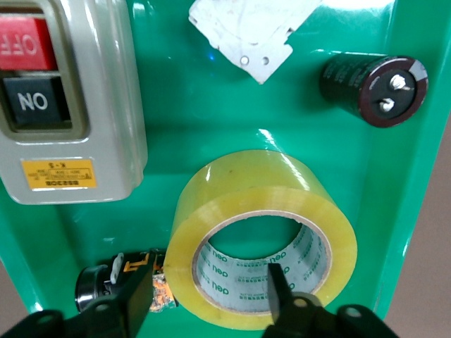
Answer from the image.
Question: In the camera image, is it false that the black capacitor located at [381, 88] isn't on the tape located at [251, 183]'s right?
Answer: Yes

Question: If the photo were cut along a vertical line running between the tape located at [251, 183] and the black capacitor located at [381, 88], which piece would hold the tape located at [251, 183], the right or left one?
Answer: Left

Question: If you slide a card upward over the picture from the bottom, which of the black capacitor located at [381, 88] or the tape located at [251, 183] disappears later?
Answer: The black capacitor

